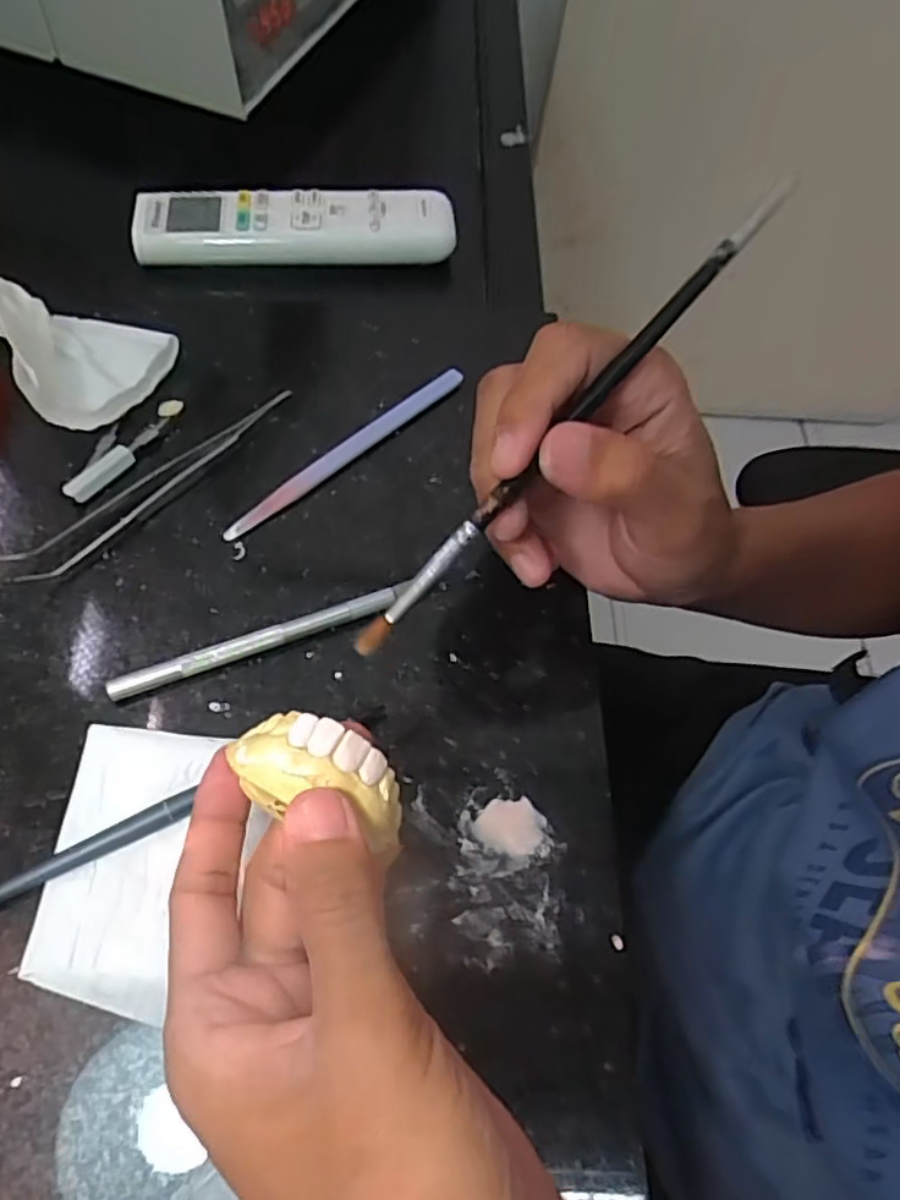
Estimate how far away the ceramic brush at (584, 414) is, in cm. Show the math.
Opposite edges: (784, 184), (360, 656)
Physical size across the view ≈ 19.0 cm
Size in the image = √((784 - 360)² + (656 - 184)²) = 634 px
Focal length ≈ 730 px
Distance from the camera = focal length × physical size / size in the image = 730 × 19.0 / 634 = 21.9 cm
